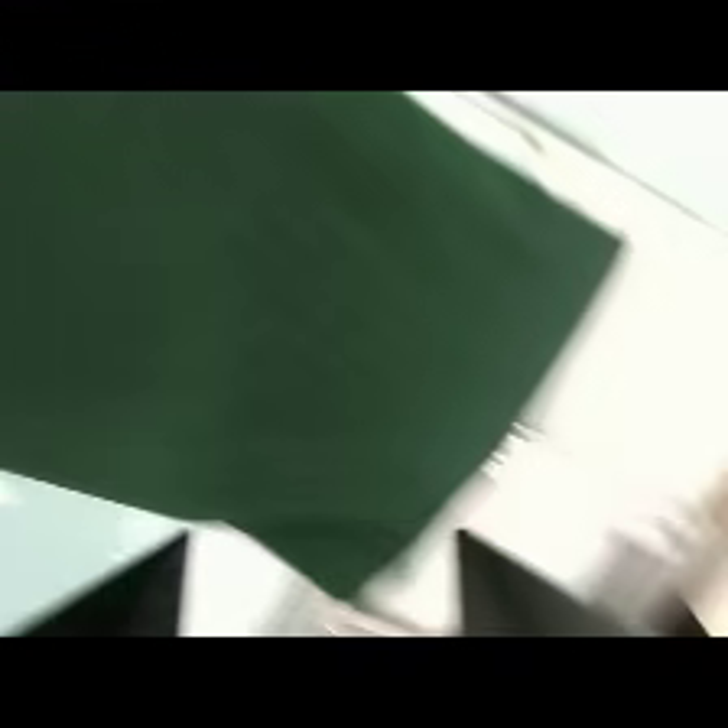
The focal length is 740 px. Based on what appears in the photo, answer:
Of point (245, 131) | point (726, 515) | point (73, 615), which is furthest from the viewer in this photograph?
point (726, 515)

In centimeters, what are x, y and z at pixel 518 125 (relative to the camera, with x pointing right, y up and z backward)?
(7.7, 10.7, -28.5)

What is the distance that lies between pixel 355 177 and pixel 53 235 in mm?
117

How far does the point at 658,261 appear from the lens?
0.316m

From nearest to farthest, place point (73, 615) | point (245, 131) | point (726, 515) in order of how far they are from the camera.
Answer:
point (73, 615) → point (245, 131) → point (726, 515)

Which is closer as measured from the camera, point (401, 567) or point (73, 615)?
point (73, 615)

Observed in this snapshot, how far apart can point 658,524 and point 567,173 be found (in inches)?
7.44

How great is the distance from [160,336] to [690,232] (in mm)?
224

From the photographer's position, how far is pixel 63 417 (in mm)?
315

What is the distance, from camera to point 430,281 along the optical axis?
1.010ft

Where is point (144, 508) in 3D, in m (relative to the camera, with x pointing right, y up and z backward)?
(-0.078, -0.048, -0.340)

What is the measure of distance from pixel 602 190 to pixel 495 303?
0.061 metres

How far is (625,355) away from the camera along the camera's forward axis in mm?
335

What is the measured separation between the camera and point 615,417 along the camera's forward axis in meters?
0.349

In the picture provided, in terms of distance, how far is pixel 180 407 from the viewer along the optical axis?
31.9 centimetres

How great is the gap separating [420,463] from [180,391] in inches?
4.56

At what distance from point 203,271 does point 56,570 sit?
16.3 centimetres

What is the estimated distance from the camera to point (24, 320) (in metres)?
0.294

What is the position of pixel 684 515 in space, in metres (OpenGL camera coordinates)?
(0.186, -0.056, -0.377)

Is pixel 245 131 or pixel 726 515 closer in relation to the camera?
pixel 245 131

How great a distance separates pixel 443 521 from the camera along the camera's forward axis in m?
0.364

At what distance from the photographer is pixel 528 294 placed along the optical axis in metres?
0.316
